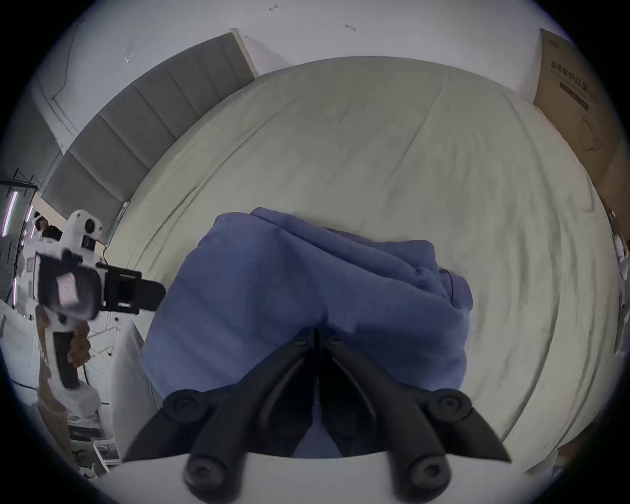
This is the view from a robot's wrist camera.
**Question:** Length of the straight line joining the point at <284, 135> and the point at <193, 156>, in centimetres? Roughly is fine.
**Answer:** ~26 cm

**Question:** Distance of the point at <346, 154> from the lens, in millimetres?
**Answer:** ~199 mm

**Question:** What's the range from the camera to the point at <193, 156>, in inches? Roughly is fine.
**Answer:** ~13 in

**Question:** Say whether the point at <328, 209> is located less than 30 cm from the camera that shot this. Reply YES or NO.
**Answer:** YES

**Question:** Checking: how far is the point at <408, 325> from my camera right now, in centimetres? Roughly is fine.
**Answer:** ~10 cm

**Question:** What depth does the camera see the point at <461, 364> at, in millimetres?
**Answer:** ~82 mm

